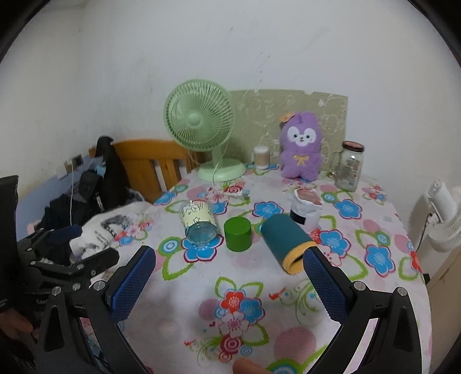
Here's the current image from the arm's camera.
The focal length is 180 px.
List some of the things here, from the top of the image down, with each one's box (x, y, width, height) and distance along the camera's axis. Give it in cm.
- green electric fan: [164, 79, 82, 103]; 43.0 cm
- purple plush toy: [280, 112, 42, 69]; 49.0 cm
- black bag: [95, 136, 35, 75]; 82.2 cm
- wooden chair: [112, 139, 89, 64]; 83.8 cm
- glass mug with lid: [330, 141, 34, 51]; 42.2 cm
- glass jar: [180, 199, 38, 48]; 31.8 cm
- teal cylindrical container: [260, 214, 56, 60]; 26.0 cm
- green cylinder: [224, 217, 28, 35]; 30.6 cm

